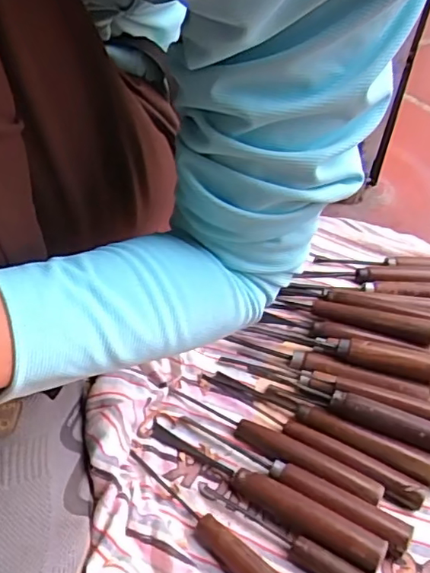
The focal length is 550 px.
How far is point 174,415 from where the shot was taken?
0.434m

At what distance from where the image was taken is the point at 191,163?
257 mm

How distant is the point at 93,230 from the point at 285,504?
8.82 inches

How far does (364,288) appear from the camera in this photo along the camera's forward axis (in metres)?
0.568

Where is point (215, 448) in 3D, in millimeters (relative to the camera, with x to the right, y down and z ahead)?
(1, 122, 416)

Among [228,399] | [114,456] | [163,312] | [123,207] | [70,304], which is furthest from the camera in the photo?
[228,399]

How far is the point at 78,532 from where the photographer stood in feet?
1.104

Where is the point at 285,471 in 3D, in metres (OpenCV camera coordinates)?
(0.050, 0.132, 0.395)

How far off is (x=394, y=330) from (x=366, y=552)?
0.697ft

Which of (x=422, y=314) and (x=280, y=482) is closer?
(x=280, y=482)

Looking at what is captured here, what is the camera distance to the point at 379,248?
2.120ft

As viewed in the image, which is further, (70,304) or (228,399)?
(228,399)

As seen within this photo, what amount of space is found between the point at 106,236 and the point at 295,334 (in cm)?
24.8

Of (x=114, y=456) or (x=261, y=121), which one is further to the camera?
(x=114, y=456)

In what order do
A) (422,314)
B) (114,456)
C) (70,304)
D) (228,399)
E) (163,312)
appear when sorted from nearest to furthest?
(70,304), (163,312), (114,456), (228,399), (422,314)

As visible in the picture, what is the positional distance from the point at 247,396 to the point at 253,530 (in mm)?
111

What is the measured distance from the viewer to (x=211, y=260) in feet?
0.912

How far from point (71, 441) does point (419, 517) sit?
0.809ft

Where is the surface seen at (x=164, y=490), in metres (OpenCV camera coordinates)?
(-0.036, 0.142, 0.386)

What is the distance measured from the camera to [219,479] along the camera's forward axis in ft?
1.304

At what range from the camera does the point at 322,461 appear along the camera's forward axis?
1.336 feet

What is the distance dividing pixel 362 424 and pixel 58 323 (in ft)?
0.921

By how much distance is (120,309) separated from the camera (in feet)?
0.794
